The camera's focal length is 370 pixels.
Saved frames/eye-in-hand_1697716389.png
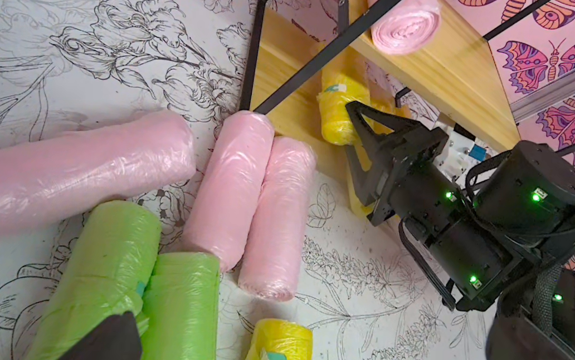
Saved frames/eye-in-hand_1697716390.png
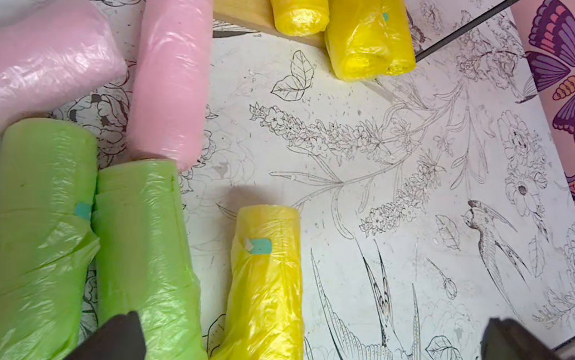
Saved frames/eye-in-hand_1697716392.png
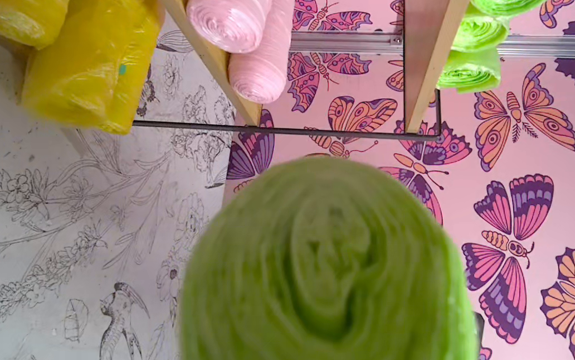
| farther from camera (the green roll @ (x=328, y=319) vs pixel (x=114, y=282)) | Pixel (x=114, y=282). |
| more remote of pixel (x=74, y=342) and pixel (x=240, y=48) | Pixel (x=74, y=342). |
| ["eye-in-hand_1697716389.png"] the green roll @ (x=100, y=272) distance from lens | 245 mm. |
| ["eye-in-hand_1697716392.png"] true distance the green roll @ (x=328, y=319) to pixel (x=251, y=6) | 211 mm. |
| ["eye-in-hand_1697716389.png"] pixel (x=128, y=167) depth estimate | 280 mm. |
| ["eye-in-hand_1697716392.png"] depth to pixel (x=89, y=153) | 424 mm. |
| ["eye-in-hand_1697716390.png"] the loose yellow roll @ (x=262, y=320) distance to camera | 267 mm. |
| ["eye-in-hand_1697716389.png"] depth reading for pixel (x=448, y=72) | 368 mm. |
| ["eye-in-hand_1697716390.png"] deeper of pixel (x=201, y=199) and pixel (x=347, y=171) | Pixel (x=347, y=171). |
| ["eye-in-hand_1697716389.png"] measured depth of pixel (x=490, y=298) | 311 mm. |
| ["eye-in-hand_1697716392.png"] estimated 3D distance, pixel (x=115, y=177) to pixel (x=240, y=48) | 285 mm. |
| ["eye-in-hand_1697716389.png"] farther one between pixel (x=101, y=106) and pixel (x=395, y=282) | Pixel (x=395, y=282). |
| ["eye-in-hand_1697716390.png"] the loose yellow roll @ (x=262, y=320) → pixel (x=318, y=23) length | 249 mm. |
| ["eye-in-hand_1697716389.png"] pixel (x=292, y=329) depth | 317 mm. |
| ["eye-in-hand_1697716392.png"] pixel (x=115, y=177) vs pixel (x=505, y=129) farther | Pixel (x=505, y=129). |
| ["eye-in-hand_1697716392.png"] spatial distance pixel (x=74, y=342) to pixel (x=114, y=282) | 70 mm. |
